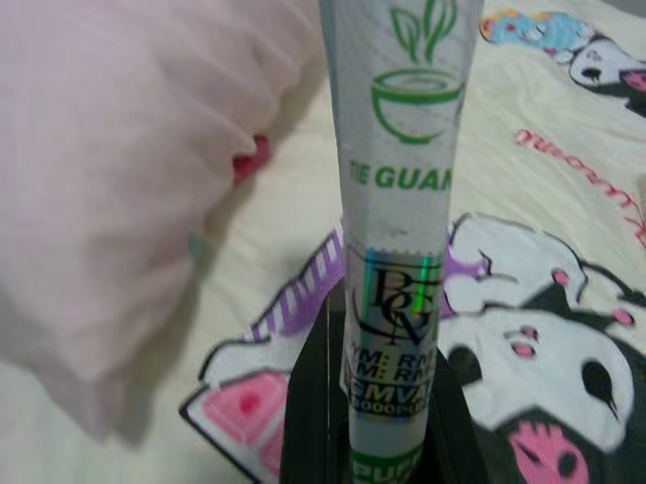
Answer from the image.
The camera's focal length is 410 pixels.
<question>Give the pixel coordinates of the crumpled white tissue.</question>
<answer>This image doesn't seem to have a crumpled white tissue in it.</answer>
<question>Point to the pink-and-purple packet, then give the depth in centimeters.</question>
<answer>I can't find the pink-and-purple packet in this picture.</answer>
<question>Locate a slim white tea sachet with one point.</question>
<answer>(398, 202)</answer>
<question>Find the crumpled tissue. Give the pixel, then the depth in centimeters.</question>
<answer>I'd need a view that shows the crumpled tissue, and this one doesn't.</answer>
